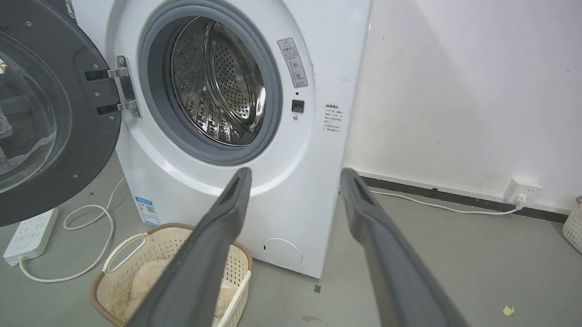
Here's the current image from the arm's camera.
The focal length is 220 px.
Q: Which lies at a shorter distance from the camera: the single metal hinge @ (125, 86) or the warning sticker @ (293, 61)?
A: The warning sticker
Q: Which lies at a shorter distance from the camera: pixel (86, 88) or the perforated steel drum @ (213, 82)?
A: Pixel (86, 88)
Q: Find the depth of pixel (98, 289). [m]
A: About 0.430 meters
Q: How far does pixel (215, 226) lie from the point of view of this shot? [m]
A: About 0.080 meters
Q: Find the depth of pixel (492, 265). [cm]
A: About 67.5 centimeters
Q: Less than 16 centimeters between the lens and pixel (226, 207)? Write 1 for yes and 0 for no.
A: 1
